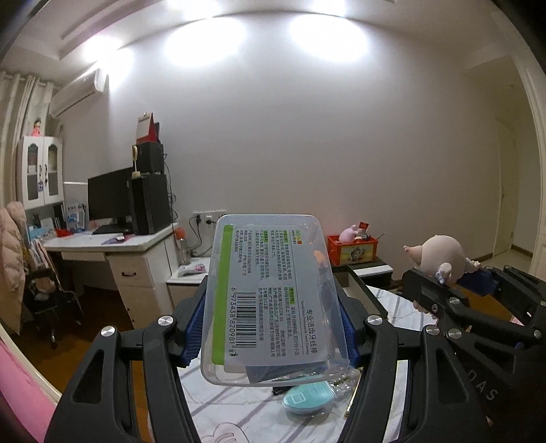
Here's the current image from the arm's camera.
* **point (225, 163) range from camera (m):** 1.39
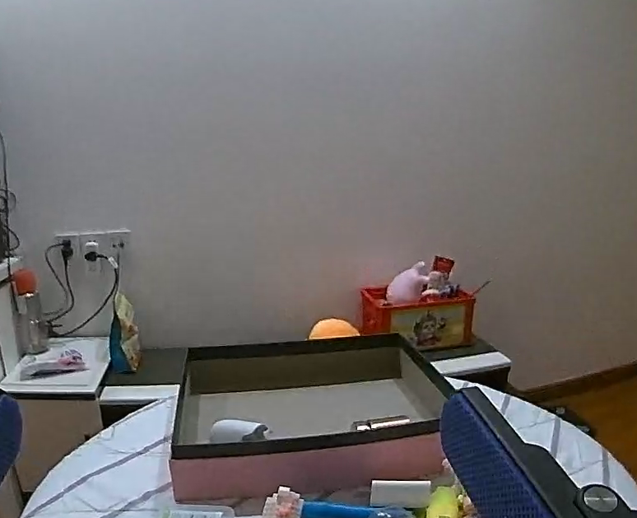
* **point (504, 100) range from camera (m):** 1.66
